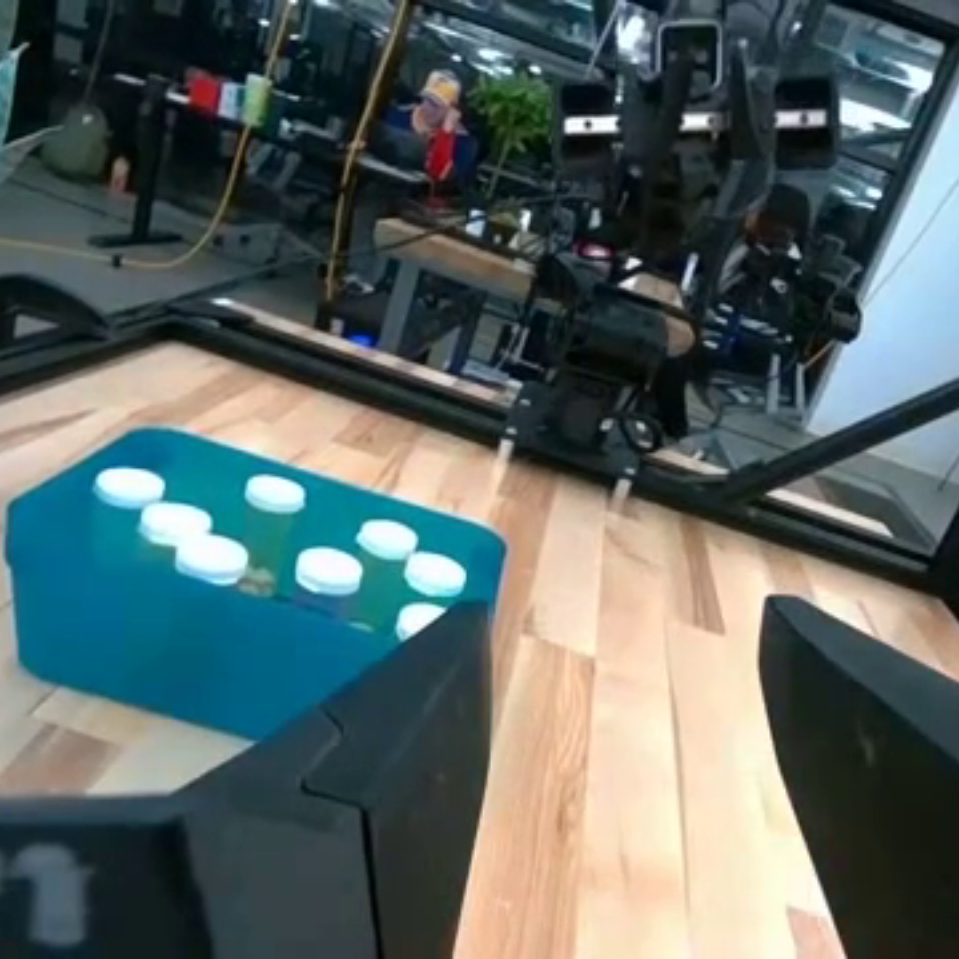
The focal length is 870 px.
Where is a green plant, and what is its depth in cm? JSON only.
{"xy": [512, 97], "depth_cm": 269.5}
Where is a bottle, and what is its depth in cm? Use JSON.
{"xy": [387, 536], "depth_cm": 40.1}
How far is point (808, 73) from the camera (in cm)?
57.2
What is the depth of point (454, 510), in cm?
61.9
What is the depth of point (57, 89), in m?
4.42
